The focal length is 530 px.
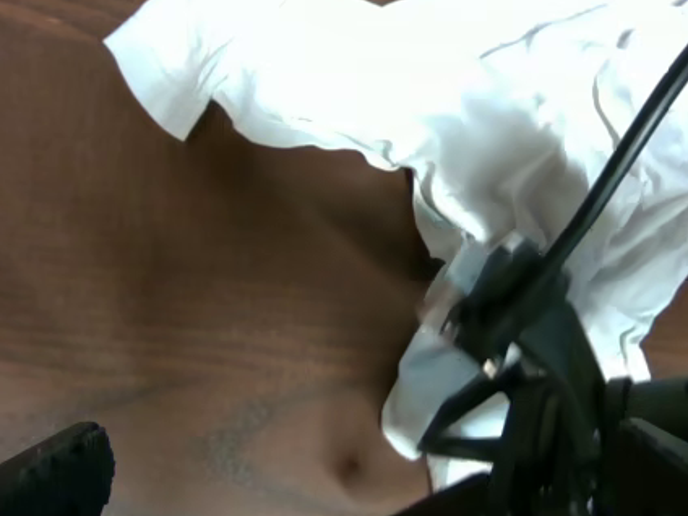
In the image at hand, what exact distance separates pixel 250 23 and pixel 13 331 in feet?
0.70

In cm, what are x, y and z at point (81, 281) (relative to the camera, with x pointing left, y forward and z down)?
(12.7, 25.9, 1.1)

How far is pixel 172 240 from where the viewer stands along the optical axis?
276mm

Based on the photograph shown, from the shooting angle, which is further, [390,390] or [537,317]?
[390,390]

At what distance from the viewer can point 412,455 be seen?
27.8 centimetres

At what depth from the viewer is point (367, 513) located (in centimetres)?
26.7

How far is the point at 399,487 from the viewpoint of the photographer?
0.901 feet

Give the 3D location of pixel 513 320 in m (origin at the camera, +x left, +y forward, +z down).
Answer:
(-0.056, 0.171, 0.021)

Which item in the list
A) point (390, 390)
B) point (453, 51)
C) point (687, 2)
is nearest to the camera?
point (390, 390)

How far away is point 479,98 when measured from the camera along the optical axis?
1.130 feet

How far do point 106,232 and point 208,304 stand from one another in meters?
0.06

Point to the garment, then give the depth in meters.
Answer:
(520,117), 0.346 meters

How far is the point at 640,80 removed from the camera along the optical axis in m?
0.38

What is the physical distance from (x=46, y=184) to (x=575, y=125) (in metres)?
0.33

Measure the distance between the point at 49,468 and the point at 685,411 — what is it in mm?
178

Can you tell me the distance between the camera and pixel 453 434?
0.27m

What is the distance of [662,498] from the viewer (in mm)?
77
